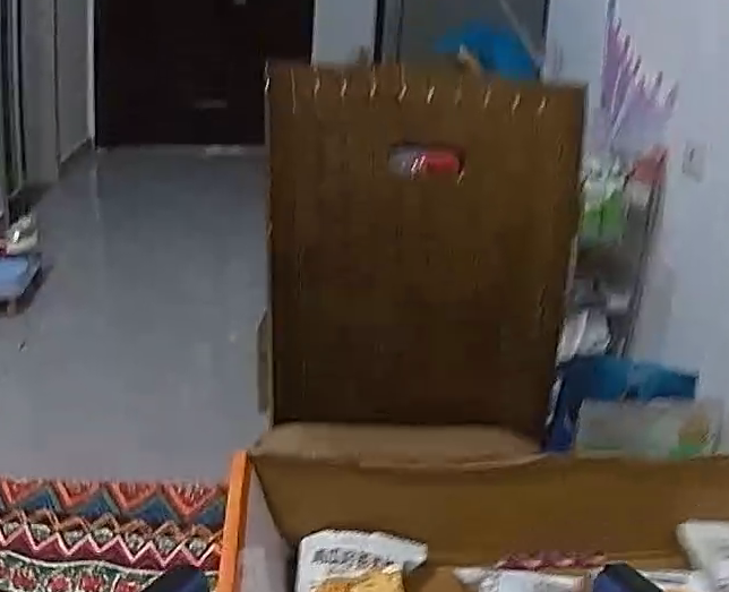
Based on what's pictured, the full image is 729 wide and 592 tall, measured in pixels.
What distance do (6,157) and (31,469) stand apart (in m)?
1.97

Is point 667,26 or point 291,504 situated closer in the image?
point 291,504

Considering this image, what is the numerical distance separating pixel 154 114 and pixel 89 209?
1130mm

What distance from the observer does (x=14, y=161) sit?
3396mm

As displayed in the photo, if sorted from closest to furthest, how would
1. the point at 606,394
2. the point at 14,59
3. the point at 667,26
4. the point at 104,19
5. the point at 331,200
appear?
the point at 331,200 → the point at 606,394 → the point at 667,26 → the point at 14,59 → the point at 104,19

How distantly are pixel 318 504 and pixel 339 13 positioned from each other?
430.3 cm

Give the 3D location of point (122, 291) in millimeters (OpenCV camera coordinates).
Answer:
(-789, -23, 2693)

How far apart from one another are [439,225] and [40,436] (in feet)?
4.16

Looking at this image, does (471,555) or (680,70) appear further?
(680,70)

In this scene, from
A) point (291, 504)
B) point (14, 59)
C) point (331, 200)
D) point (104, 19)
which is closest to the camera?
point (291, 504)

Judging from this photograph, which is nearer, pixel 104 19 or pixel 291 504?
pixel 291 504

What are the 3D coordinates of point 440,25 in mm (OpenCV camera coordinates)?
(250, -919, 2761)

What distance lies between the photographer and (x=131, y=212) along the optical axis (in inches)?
139.00

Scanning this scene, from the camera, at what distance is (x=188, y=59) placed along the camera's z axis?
4.40m

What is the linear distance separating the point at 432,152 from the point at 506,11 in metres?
1.94

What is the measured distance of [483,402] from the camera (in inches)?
43.07

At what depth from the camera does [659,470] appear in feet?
1.36

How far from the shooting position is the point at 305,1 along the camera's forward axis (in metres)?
4.35

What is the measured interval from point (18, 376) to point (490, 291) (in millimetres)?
1544

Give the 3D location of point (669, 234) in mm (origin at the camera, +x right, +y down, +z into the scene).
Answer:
(686, -147, 1827)

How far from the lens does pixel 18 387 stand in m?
2.07

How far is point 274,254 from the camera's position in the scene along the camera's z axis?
1023 millimetres

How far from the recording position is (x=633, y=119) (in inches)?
79.97
